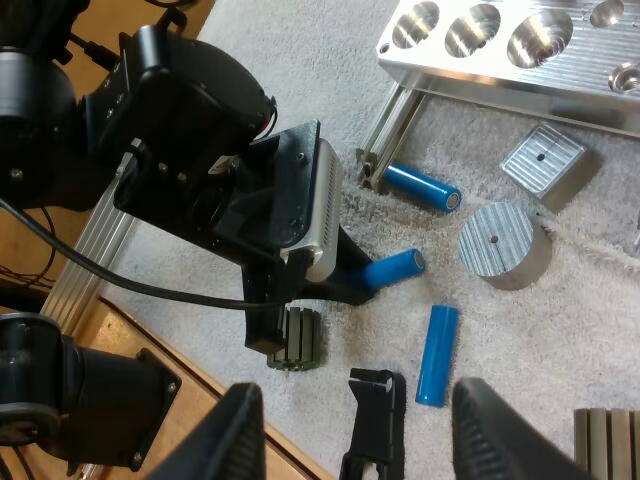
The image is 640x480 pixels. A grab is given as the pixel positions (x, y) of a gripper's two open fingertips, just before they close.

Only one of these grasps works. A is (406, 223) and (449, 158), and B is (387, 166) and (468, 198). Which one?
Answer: A

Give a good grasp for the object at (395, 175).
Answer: [[407, 210], [435, 165]]

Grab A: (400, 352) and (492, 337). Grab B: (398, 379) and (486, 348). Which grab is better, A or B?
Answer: A

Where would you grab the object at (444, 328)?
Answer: [[416, 353], [469, 360]]

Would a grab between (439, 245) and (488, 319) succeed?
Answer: No

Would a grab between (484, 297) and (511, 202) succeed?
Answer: Yes

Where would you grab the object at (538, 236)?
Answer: [[456, 236], [573, 250]]

